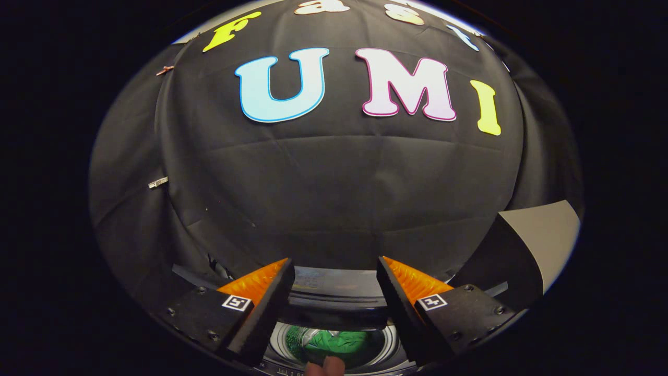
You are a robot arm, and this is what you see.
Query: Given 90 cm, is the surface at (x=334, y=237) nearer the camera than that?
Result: yes
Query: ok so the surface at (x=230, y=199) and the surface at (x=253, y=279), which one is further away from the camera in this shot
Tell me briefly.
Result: The surface at (x=230, y=199) lies farther out.
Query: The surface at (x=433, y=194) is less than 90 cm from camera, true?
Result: yes
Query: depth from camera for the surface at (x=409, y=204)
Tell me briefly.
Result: 60.9 cm.
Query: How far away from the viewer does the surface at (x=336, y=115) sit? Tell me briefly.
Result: That's 46.6 cm.
